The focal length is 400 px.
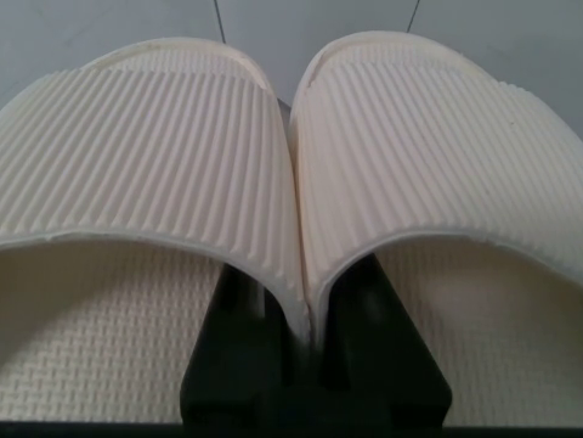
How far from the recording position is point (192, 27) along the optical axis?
812mm

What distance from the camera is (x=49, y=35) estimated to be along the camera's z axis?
0.819 metres

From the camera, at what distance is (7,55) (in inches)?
31.73

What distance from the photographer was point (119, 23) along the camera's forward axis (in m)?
0.822

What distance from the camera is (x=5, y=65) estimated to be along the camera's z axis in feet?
2.618

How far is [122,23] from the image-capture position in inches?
32.35

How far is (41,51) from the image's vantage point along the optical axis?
0.807 m

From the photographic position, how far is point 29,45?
81.2cm
